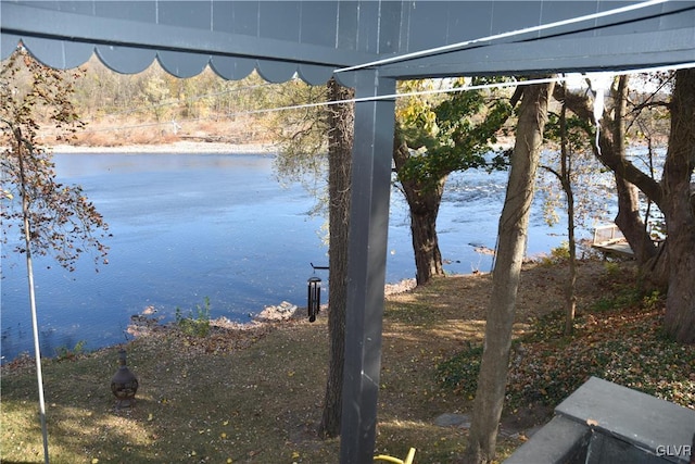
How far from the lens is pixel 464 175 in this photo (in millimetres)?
26469

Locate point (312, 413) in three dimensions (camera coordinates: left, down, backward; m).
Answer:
(0.49, 2.49, -7.32)

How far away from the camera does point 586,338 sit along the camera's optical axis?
7.83 meters

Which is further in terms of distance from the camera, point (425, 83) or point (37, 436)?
point (425, 83)

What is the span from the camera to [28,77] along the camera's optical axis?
7.71 m

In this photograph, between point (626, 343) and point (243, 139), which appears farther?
point (243, 139)

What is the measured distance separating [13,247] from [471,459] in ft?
48.6

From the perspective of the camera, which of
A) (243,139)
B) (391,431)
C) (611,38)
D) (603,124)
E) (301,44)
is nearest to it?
(611,38)

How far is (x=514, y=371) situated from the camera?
7414 millimetres

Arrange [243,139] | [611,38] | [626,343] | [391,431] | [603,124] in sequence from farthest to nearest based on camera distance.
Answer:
[243,139]
[603,124]
[626,343]
[391,431]
[611,38]

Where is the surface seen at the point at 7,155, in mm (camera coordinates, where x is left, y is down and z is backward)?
(4661, -1041, -7297)

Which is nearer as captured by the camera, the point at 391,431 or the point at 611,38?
the point at 611,38

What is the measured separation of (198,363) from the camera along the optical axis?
9367 millimetres

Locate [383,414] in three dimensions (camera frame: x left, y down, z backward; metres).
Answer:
(-0.47, 2.36, -6.89)

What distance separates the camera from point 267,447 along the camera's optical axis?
20.6 feet

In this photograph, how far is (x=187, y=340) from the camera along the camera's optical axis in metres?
10.6

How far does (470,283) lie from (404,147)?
3.67m

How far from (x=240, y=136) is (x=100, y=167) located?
8461 millimetres

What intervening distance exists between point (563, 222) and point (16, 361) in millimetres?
20348

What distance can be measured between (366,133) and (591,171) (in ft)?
40.3

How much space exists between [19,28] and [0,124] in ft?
33.7

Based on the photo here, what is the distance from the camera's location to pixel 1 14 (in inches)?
59.5

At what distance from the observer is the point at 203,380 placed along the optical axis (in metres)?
8.61
